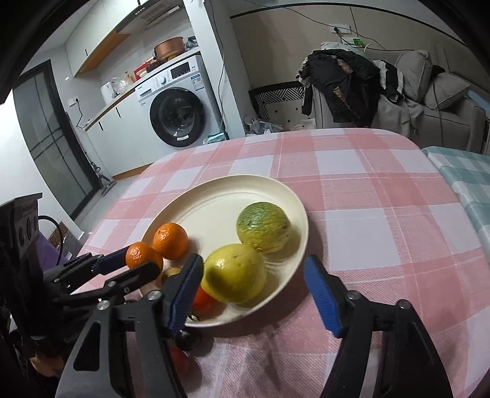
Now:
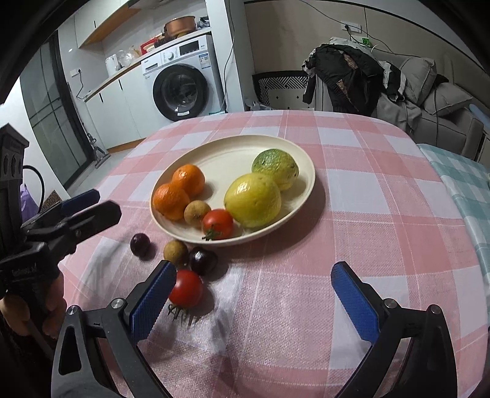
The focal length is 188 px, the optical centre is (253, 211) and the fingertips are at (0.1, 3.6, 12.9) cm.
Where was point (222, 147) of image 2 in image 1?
[210, 191]
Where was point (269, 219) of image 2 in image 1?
[252, 296]
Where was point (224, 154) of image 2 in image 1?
[212, 199]
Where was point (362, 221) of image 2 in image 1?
[366, 281]
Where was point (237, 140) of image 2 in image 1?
[226, 181]
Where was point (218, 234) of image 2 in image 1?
[197, 313]
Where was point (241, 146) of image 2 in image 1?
[230, 188]
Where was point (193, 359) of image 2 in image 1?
out of view
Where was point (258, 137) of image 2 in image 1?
[247, 177]
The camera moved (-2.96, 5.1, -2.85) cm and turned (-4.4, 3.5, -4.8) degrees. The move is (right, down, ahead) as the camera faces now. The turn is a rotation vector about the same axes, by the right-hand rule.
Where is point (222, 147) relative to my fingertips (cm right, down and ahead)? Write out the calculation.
In image 1: (210, 191)
Lens distortion: too large to triangulate
Depth by eye ~ 29.8 cm
Right of the camera ~ -5.3 cm
Down from the camera ~ -10.6 cm
Offset = (right, down, depth) - fingertips = (-5.3, -10.6, 29.8) - (0.1, 3.6, 12.9) = (-5.4, -14.2, 16.9) cm
If I closed now, would that point be between the fingertips? no
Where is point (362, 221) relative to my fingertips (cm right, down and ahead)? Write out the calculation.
In image 1: (366, 281)
Lens distortion: too large to triangulate
Depth by eye ~ 18.5 cm
Right of the camera ~ 12.2 cm
Down from the camera ~ 1.2 cm
Offset = (right, down, depth) - fingertips = (12.2, 1.2, 18.5) - (0.1, 3.6, 12.9) = (12.1, -2.4, 5.6) cm
If I closed now, would that point be between the fingertips? no
